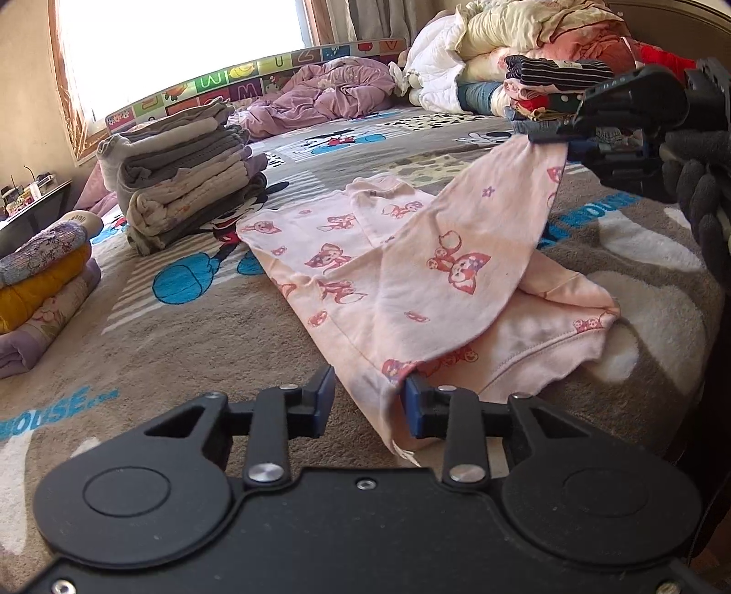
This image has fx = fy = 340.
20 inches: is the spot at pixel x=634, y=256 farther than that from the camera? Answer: no
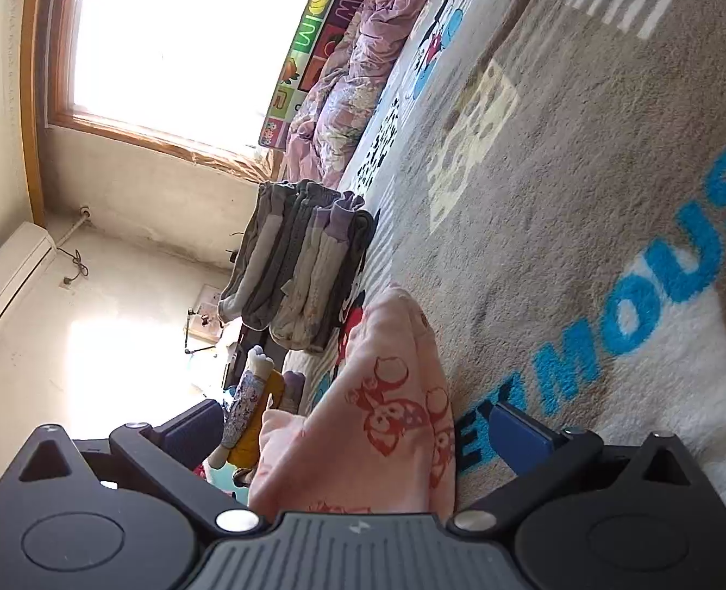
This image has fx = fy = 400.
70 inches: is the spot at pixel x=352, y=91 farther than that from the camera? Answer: no
